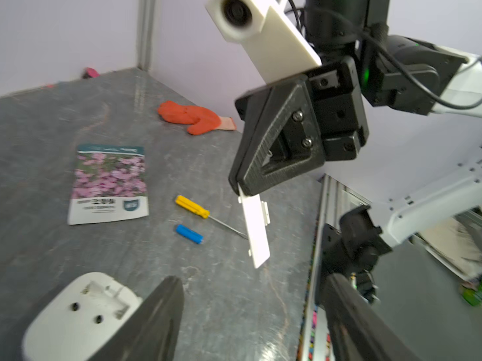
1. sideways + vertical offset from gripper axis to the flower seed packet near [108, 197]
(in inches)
left by 9.6 / down by 5.4
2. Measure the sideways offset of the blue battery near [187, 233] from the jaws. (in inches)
left by 4.4
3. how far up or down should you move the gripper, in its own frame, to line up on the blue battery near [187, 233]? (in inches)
down by 7.6
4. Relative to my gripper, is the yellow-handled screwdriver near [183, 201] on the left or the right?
left
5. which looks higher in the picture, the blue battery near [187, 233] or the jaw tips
the blue battery near [187, 233]
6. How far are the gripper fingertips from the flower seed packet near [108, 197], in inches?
14.8
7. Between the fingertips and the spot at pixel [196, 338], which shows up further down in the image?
the spot at pixel [196, 338]
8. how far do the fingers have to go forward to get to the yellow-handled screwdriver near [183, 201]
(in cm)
28.5
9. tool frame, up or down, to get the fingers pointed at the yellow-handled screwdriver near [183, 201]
down
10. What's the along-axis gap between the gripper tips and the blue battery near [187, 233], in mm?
232
